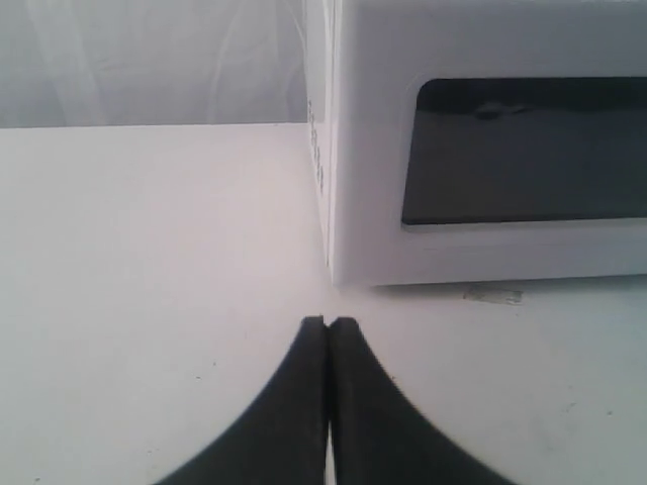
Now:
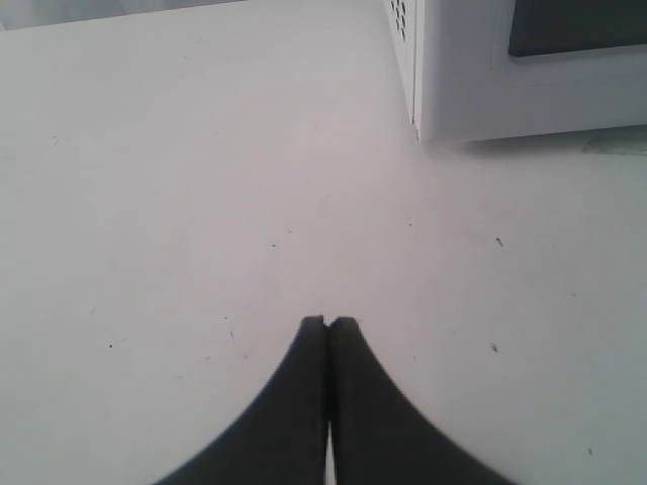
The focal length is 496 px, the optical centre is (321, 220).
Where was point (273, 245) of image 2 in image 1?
[196, 379]
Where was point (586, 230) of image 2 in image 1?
[463, 371]
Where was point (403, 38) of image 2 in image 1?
[321, 195]
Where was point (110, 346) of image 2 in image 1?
[31, 484]
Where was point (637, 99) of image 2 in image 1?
[500, 263]
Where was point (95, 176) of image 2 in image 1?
[26, 300]
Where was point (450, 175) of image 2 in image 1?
[357, 314]
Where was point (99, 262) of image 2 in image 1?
[24, 394]
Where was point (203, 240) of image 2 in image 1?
[130, 373]
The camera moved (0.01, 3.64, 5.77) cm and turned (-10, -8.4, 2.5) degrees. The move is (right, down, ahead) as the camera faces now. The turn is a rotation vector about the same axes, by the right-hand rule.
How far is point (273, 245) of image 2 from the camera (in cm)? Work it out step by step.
Same point in image 1: (196, 379)
Lens distortion: small
Without the rotation = (196, 379) rotated by (10, 8.4, -2.5) degrees = (279, 288)
Parallax in y = 288 - 245 = 43 px
Pixels from centre = 288 - 220 = 68 px
Depth = (focal length * move down - pixels from centre * move ahead) / parallax = (496 * 3.64 - 68 * 5.77) / 43 = (1805.44 - 392.36) / 43 = 1413.08 / 43 = 32.9 cm
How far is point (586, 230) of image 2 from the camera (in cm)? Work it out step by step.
Same point in image 1: (463, 371)
Lens distortion: small
Without the rotation = (463, 371) rotated by (10, 8.4, -2.5) degrees = (544, 278)
Parallax in y = 278 - 230 = 48 px
Pixels from centre = 278 - 220 = 58 px
Depth = (focal length * move down - pixels from centre * move ahead) / parallax = (496 * 3.64 - 58 * 5.77) / 48 = (1805.44 - 334.66) / 48 = 1470.78 / 48 = 30.6 cm
